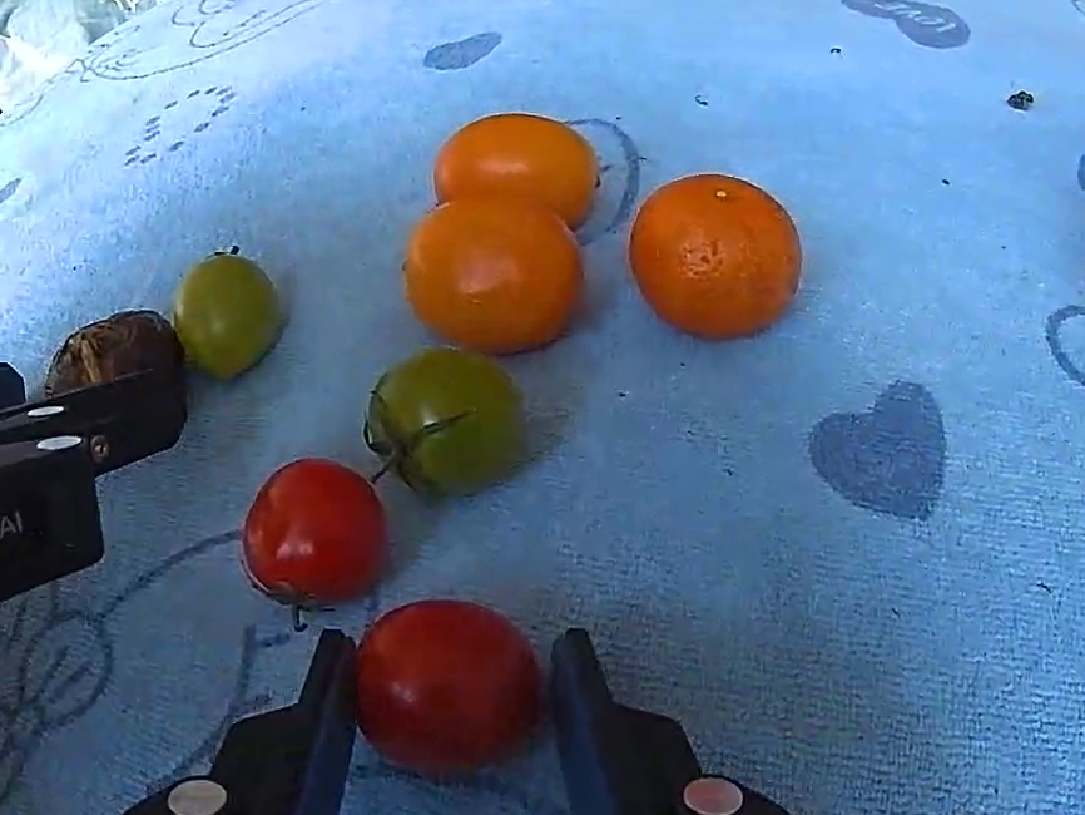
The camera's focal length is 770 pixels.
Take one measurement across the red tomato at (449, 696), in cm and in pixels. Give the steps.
Actual span ≈ 2.8 cm
Endpoints: (449, 599), (449, 775)
Span in pixels = 775 − 599 = 176 px
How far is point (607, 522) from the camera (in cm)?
14.7
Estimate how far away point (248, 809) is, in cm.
7.9
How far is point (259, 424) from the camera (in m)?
0.182
